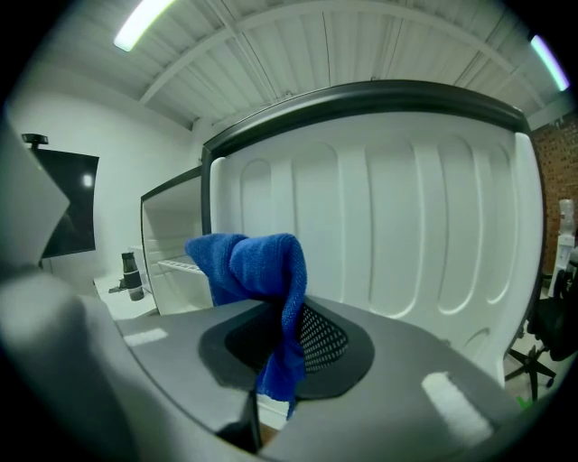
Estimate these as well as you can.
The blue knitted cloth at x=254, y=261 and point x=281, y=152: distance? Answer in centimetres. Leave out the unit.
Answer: 10
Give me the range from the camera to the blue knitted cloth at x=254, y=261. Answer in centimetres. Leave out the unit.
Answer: 9
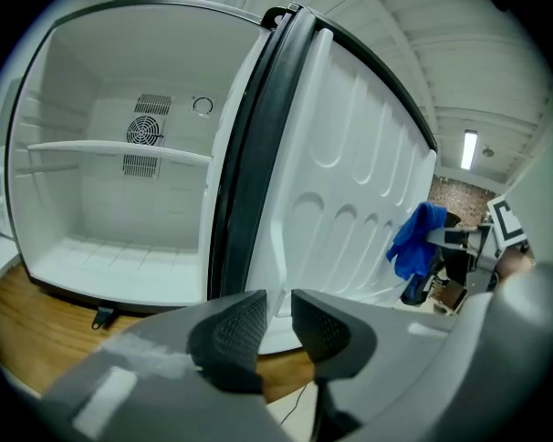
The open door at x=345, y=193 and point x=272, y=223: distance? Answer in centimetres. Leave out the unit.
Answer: 10
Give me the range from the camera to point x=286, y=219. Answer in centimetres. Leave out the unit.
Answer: 14
